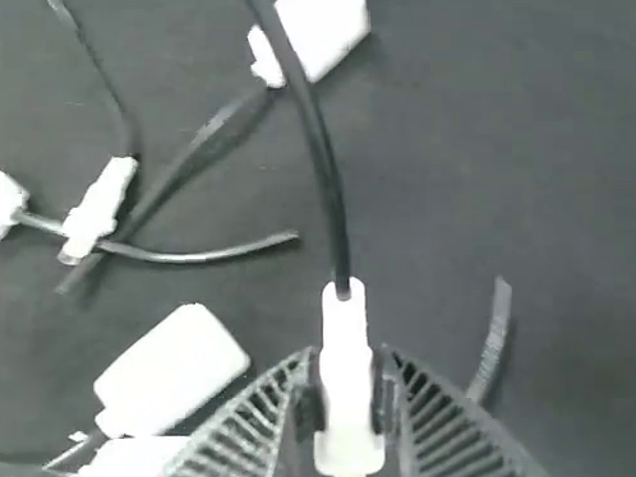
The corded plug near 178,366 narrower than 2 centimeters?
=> No.
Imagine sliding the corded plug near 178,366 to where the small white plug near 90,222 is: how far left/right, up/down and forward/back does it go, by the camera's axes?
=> Left: 4.6 centimeters, then up: 5.7 centimeters, then forward: 2.7 centimeters.
